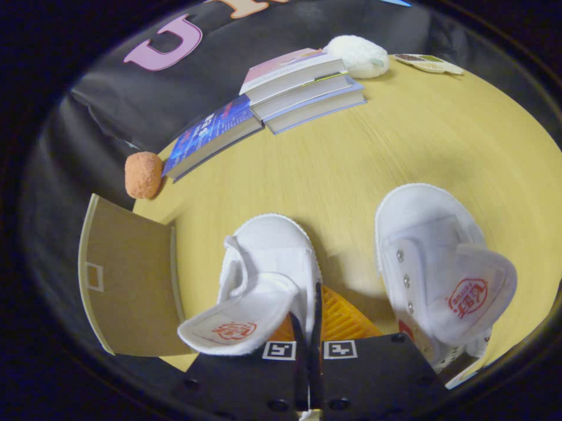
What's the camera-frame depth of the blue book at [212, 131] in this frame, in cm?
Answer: Roughly 34.4cm.
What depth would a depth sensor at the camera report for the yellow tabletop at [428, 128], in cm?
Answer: About 17.5cm.
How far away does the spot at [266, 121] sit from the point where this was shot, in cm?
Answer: It's about 27.0cm away.
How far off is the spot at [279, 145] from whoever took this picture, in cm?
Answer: It's 27.7cm away.
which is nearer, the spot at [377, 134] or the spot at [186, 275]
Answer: The spot at [377, 134] is closer.
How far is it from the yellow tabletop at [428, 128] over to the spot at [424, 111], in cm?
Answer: About 5.0cm.
